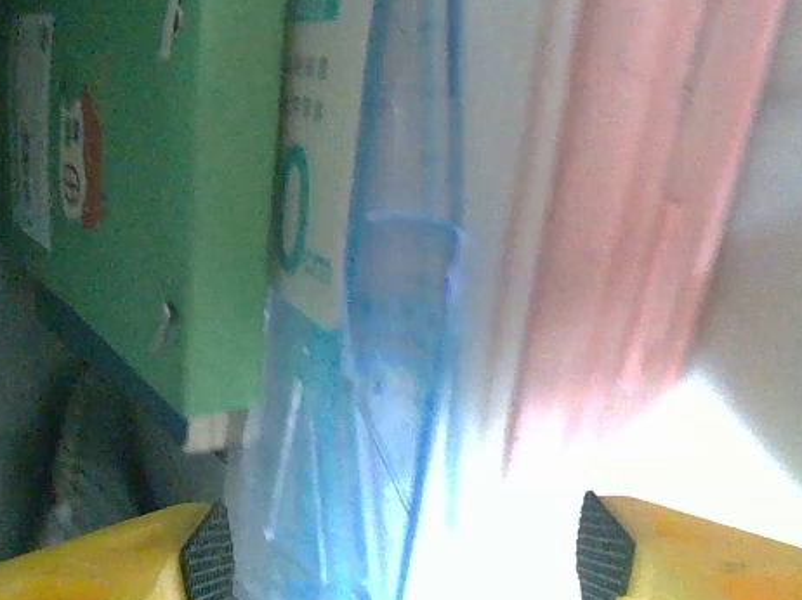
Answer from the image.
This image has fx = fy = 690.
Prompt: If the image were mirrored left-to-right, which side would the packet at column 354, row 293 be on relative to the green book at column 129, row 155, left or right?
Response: left

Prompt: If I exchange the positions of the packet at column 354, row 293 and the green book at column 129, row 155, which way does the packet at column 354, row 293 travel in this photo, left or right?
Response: left

